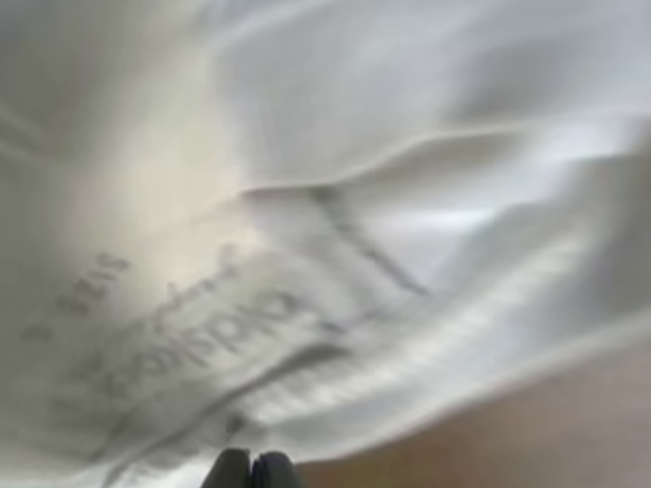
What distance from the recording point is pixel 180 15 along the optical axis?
0.088 metres

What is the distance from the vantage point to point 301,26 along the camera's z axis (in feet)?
0.313

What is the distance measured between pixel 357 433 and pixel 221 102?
9.5cm

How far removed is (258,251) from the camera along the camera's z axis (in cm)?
11.8

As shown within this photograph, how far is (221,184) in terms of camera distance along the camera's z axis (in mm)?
109

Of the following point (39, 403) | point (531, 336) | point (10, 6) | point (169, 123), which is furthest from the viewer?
point (531, 336)

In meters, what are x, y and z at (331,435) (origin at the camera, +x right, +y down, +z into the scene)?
(0.001, 0.049, 0.154)

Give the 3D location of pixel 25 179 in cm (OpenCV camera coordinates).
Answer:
(-5.1, -1.1, 9.6)

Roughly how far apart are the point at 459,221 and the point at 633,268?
0.152ft

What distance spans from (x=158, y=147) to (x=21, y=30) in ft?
0.094

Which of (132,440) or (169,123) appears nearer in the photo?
(169,123)

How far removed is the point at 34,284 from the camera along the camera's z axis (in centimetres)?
10.9

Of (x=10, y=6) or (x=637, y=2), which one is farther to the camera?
(x=637, y=2)

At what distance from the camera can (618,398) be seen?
0.166 metres

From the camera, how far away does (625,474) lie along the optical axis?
19.5 cm

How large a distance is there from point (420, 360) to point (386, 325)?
0.051 feet

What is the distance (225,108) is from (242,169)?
0.040 ft

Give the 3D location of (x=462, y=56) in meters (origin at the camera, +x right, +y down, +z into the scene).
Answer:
(0.022, -0.031, 0.104)

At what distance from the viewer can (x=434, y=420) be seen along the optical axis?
0.158 m

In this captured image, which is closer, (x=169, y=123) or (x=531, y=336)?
(x=169, y=123)

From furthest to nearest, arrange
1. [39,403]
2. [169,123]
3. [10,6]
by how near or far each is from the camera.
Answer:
1. [39,403]
2. [169,123]
3. [10,6]

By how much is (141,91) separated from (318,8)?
0.030m

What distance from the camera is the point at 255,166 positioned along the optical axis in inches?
4.27
